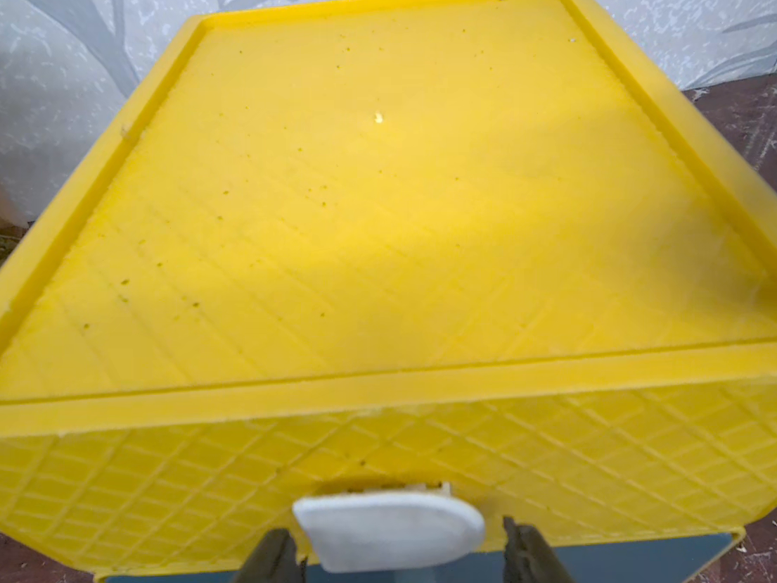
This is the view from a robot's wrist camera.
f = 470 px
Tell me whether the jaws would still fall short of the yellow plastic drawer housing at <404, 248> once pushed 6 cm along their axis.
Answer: no
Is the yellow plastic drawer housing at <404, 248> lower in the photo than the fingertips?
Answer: no
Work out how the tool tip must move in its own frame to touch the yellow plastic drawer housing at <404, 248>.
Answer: right by 0.1 cm, up by 4.5 cm, forward by 4.0 cm
